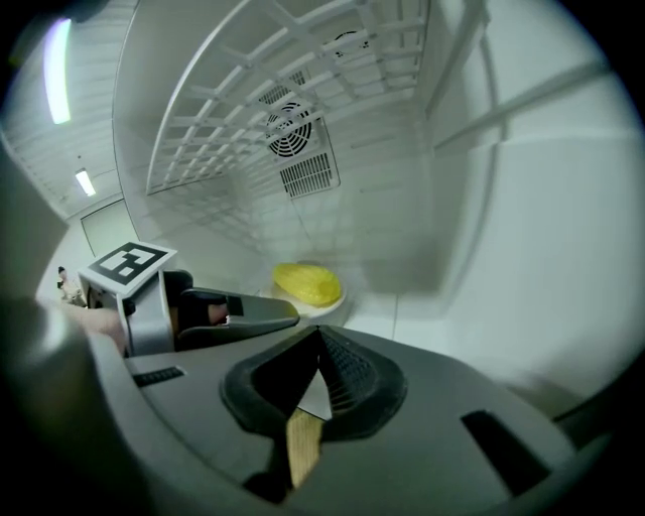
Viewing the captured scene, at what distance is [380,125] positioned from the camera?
144 millimetres

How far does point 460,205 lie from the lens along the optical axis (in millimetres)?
101

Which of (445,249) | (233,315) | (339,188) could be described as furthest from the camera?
(339,188)

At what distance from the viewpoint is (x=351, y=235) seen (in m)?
0.233

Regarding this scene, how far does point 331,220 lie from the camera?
23.8cm

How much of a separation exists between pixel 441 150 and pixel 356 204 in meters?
0.124

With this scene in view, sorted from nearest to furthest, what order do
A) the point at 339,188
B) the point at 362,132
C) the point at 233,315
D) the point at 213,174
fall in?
the point at 233,315 < the point at 362,132 < the point at 339,188 < the point at 213,174

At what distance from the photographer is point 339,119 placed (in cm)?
15.9

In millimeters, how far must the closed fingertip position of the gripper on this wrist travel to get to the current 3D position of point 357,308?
105

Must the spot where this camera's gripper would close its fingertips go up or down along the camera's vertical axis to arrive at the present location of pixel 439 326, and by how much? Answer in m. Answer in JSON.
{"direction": "down", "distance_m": 0.021}

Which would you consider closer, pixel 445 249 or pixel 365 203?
pixel 445 249

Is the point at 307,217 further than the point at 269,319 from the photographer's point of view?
Yes

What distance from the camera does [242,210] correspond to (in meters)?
0.307

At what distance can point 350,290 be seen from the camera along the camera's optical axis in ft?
0.753

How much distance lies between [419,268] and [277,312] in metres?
0.184

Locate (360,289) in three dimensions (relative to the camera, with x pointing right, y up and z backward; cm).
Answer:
(6.0, -5.2, -22.6)

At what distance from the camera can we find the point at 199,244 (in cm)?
23.3

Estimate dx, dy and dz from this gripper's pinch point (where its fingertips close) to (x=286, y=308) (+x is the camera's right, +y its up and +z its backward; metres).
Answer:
(-0.026, 0.003, -0.032)

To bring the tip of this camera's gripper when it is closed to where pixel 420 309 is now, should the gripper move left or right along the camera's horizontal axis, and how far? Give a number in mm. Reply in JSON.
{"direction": "right", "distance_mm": 126}

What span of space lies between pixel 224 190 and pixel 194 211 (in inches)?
3.06

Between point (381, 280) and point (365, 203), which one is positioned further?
point (381, 280)

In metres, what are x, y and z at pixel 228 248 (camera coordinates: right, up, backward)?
(-0.191, 0.015, -0.285)

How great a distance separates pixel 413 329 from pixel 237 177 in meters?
0.389

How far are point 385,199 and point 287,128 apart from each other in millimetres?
162

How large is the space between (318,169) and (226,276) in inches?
10.39

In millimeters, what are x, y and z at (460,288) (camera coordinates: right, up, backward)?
(118, -28, -101)

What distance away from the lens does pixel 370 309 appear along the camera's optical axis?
18.6 centimetres
